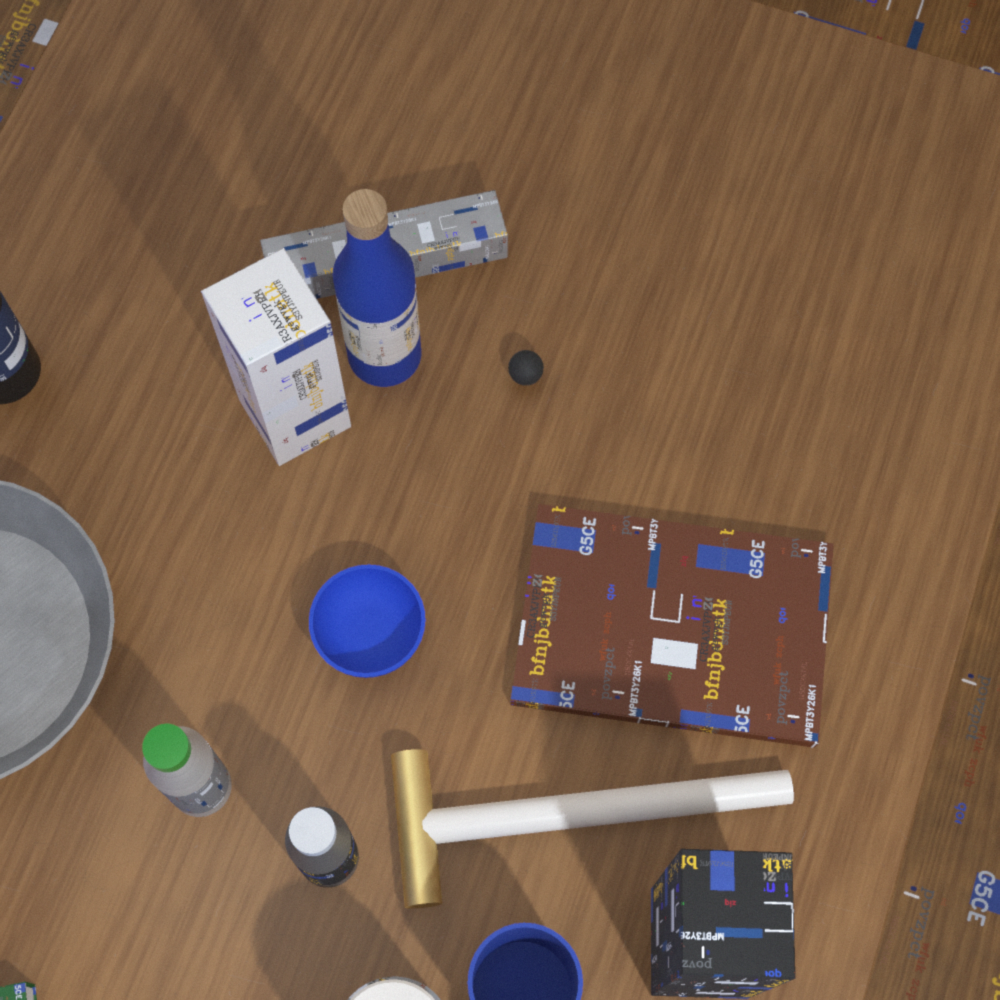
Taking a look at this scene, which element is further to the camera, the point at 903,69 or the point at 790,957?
the point at 903,69

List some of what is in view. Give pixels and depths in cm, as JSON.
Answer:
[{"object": "bowl", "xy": [367, 621], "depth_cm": 126.8}, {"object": "hammer", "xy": [549, 813], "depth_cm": 119.7}]

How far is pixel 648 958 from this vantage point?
3.897 feet

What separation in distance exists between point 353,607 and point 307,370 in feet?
0.633

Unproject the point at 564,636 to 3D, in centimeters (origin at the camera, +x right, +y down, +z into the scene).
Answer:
(4.9, 10.3, 125.2)

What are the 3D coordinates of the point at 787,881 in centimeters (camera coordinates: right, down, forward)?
(17.5, 23.2, 101.0)

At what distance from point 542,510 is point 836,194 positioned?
0.383m

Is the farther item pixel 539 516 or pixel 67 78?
pixel 67 78

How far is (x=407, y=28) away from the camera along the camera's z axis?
1.457 metres

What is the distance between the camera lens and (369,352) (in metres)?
1.280

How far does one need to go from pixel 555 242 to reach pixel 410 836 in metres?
0.507

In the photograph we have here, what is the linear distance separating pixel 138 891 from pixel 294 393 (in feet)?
1.238

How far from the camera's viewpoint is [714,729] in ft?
4.038

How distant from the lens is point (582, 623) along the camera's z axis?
125.5 centimetres

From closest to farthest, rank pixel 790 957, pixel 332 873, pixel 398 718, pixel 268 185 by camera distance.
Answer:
pixel 790 957
pixel 332 873
pixel 398 718
pixel 268 185

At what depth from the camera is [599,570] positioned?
1270mm

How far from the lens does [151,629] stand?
126.8cm

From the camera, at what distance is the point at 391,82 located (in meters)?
1.438
